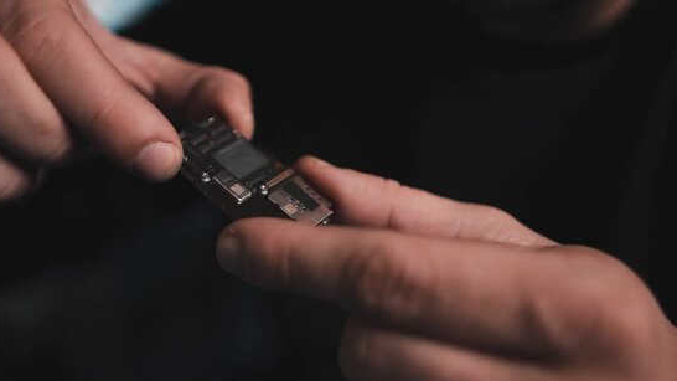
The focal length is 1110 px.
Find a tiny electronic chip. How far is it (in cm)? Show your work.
Pixel: (247, 176)
Edge pixels: (180, 135), (327, 221)
Apparent size = √((327 - 180)² + (221 - 135)²) = 170 px
True size ≈ 3.6 cm
Distance from the camera = focal length · true size / apparent size = 1110 · 3.6 / 170 = 23.5 cm
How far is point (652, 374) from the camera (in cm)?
19.1
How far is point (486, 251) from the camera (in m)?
0.191
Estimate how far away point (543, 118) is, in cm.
31.0
